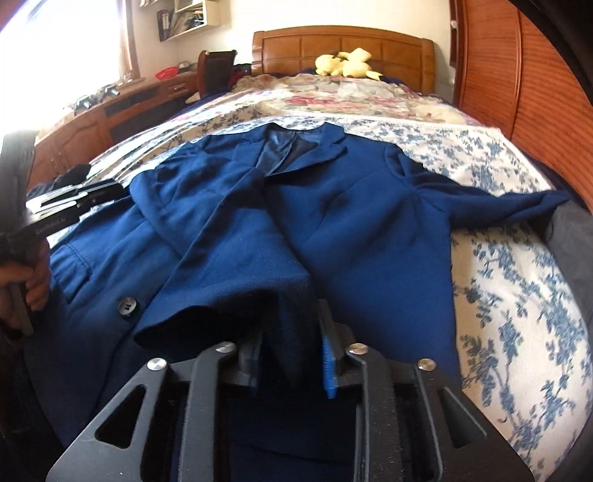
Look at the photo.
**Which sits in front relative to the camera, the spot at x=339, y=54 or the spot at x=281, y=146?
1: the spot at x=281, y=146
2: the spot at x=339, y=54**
1

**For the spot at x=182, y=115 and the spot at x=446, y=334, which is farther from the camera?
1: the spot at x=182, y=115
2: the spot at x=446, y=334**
1

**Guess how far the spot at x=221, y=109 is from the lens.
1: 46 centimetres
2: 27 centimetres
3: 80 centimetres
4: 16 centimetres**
3

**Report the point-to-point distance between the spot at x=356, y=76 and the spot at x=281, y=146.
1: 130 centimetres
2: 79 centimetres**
1

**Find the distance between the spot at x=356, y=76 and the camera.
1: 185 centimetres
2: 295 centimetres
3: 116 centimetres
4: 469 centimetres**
3

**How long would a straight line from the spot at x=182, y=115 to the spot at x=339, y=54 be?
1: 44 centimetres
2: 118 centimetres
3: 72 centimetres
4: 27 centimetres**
2

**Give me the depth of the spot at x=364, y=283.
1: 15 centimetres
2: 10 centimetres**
1

